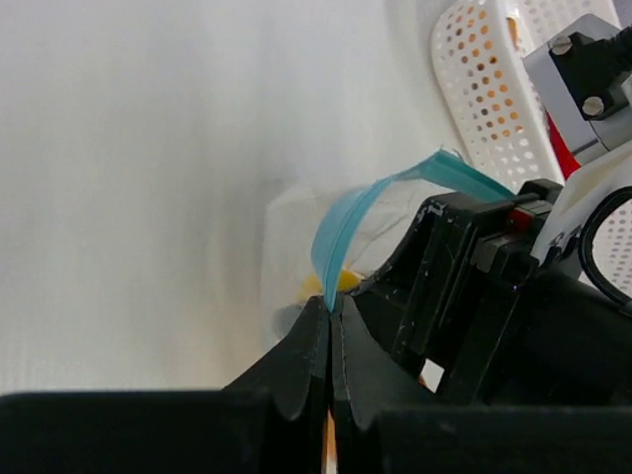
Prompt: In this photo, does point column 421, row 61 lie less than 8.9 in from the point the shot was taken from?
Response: No

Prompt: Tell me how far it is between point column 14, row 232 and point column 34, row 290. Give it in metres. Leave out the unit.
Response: 0.028

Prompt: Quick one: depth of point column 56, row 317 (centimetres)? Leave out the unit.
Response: 23.1

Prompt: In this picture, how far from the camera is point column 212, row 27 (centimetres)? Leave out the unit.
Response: 30.1

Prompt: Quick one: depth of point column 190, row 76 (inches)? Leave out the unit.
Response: 11.3

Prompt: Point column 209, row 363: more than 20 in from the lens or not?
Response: No

